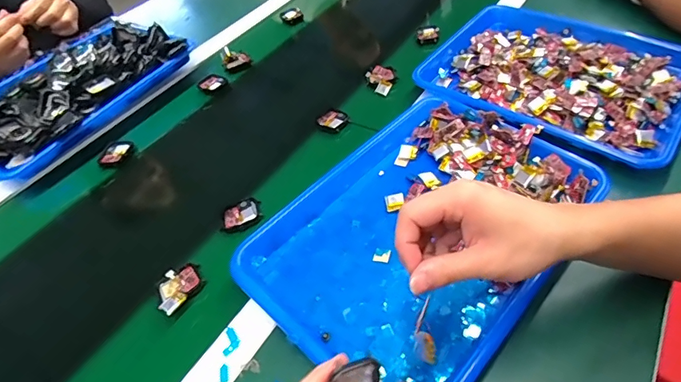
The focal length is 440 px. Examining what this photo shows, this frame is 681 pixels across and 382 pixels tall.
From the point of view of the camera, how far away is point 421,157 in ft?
1.70

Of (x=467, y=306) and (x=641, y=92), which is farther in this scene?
(x=641, y=92)

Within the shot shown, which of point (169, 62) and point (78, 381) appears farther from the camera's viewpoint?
point (169, 62)

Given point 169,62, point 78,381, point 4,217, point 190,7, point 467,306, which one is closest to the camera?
point 467,306

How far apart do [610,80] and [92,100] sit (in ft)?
2.31

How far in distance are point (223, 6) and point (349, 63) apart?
404 millimetres

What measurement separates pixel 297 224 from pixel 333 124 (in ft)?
0.57

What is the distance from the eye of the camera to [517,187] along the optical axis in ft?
1.44

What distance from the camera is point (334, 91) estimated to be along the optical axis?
1438 millimetres

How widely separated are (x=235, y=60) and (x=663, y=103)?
2.079ft

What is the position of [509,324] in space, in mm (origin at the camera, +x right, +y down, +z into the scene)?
(147, 115, 374)

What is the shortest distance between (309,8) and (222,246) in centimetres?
102.7

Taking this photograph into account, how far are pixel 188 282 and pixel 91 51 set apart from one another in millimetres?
452

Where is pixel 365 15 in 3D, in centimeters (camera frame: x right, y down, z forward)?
(11.7, -79.0, 191.7)

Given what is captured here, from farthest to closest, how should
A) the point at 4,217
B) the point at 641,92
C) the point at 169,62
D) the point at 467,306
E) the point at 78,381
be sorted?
the point at 169,62 → the point at 4,217 → the point at 641,92 → the point at 78,381 → the point at 467,306

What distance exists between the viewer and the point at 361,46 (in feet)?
4.47

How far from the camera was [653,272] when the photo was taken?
1.118 feet

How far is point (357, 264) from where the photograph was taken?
0.45m

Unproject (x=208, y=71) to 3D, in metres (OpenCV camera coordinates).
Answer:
(-0.217, -0.203, 0.760)

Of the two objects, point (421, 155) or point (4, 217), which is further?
point (4, 217)

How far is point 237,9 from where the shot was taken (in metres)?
1.31

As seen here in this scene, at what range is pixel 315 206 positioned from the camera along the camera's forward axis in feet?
1.63

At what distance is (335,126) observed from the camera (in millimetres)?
597
